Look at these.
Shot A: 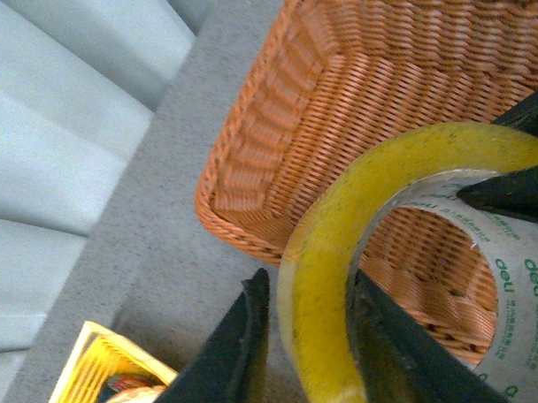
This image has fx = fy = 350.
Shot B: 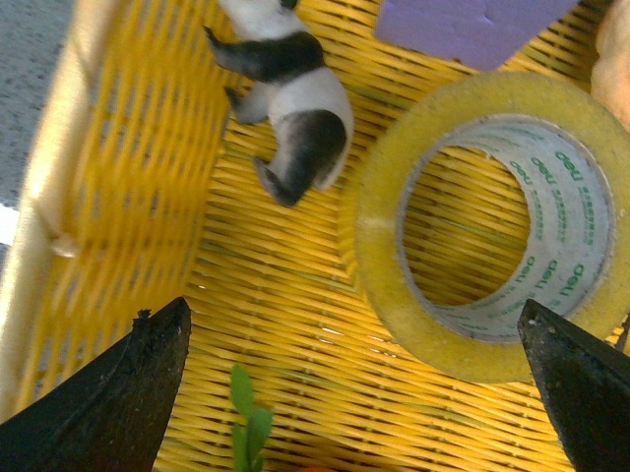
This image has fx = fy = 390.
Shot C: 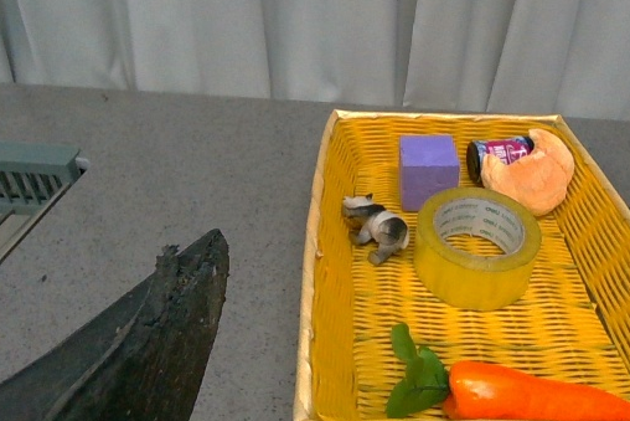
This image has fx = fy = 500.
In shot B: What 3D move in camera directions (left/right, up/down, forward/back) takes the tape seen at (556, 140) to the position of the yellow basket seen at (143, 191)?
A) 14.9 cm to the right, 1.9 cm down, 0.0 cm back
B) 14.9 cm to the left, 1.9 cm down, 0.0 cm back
B)
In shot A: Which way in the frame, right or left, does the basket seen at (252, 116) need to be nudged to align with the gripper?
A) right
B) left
A)
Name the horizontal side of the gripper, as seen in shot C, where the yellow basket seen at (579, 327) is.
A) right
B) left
A)
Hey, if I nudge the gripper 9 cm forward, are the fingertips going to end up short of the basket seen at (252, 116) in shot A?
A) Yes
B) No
A)
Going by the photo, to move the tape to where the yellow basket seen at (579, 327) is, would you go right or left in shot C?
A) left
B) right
B)
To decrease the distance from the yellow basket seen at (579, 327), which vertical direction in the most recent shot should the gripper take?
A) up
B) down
B)
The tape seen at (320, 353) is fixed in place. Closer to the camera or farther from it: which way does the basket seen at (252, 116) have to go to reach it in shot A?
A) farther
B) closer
B)
